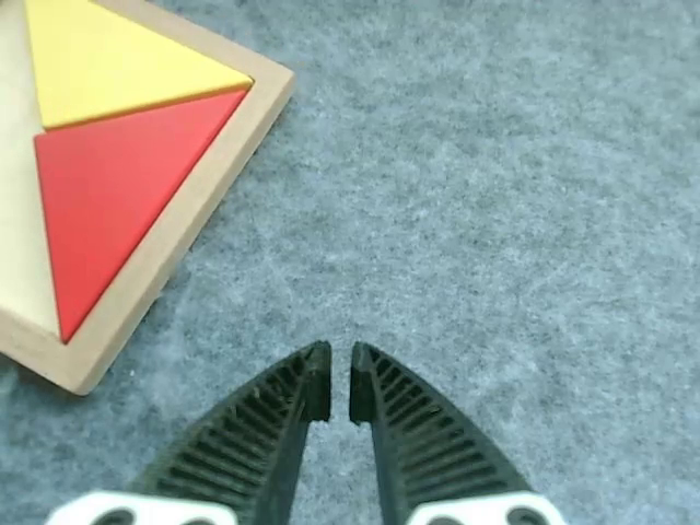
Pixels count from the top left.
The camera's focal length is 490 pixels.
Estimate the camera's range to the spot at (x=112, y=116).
Roughly 16.0 cm from the viewpoint.
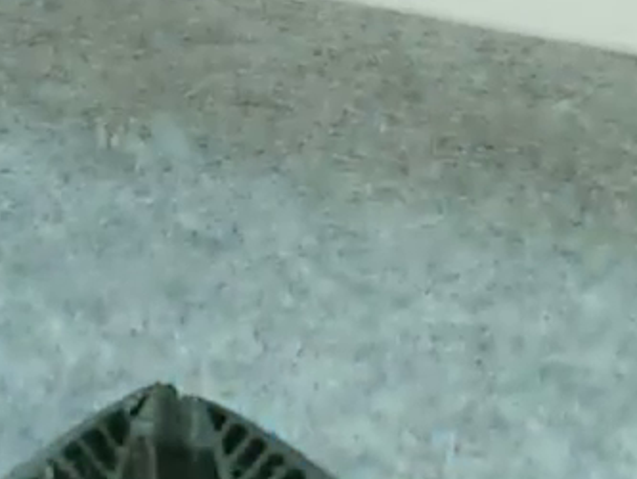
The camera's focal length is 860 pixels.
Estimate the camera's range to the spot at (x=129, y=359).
Roughly 18.3 cm from the viewpoint.
